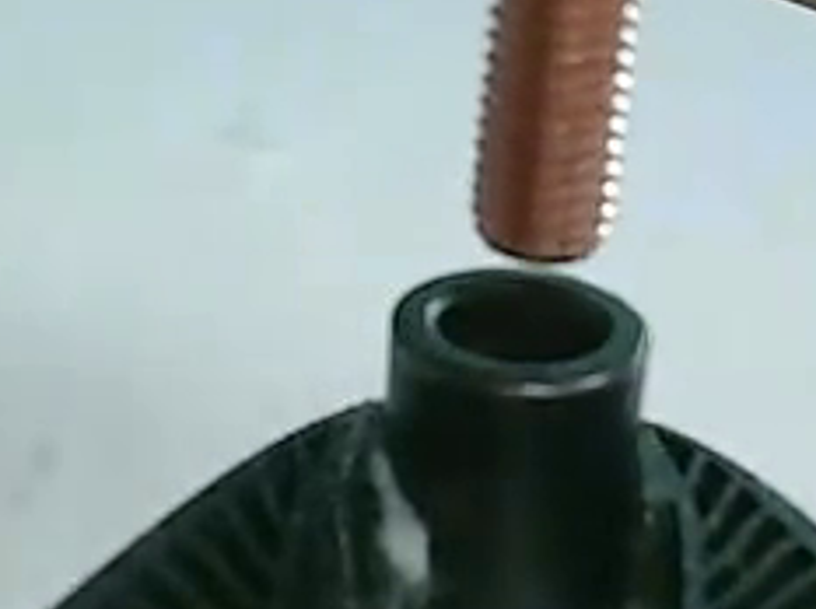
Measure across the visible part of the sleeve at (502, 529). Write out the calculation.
Physical span ≈ 2.0 cm
Endpoints: (375, 522), (638, 538)
Span in the image = √((638 − 375)² + (538 − 522)²) = 263 px
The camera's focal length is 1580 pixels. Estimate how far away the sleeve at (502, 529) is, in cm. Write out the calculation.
Distance = focal length × physical span ÷ span in the image = 1580 × 2.0 ÷ 263 = 12.0 cm
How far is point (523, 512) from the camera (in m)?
0.12
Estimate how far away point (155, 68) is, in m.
0.46
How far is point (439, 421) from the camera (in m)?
0.12
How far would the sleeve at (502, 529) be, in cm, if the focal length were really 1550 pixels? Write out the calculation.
Distance = focal length × physical span ÷ span in the image = 1550 × 2.0 ÷ 263 = 11.8 cm
